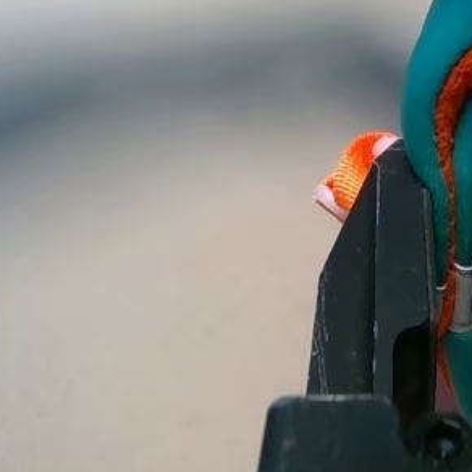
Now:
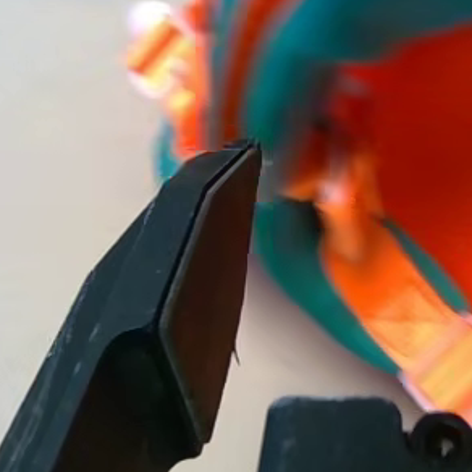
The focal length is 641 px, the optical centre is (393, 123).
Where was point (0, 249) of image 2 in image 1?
[164, 402]
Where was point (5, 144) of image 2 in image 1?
[182, 271]
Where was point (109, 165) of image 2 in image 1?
[286, 312]
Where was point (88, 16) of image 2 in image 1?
[277, 134]
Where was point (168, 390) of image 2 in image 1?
on the gripper
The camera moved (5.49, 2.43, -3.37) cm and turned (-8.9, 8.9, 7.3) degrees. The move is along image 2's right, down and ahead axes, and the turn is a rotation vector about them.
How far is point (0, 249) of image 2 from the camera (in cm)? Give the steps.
Same point in image 1: (164, 402)
Lens distortion: small
Corrected for the turn = (164, 402) rotated by (8.9, -8.9, -7.3) degrees = (94, 337)
Parallax in x = 94 − 0 = 94 px
Pixels from centre = 94 − 393 = -299 px
Depth = (focal length × move right − pixels from centre × move ahead) ÷ parallax = (641 × 5.49 − (-299) × (-3.37)) ÷ 94 = (3519.09 − 1007.63) ÷ 94 = 2511.46 ÷ 94 = 26.7 cm
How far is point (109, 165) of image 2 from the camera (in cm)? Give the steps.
Same point in image 1: (286, 312)
Lens distortion: small
Corrected for the turn = (286, 312) rotated by (8.9, -8.9, -7.3) degrees = (205, 231)
Parallax in x = 205 − 109 = 96 px
Pixels from centre = 205 − 393 = -188 px
Depth = (focal length × move right − pixels from centre × move ahead) ÷ parallax = (641 × 5.49 − (-188) × (-3.37)) ÷ 96 = (3519.09 − 633.56) ÷ 96 = 2885.53 ÷ 96 = 30.1 cm
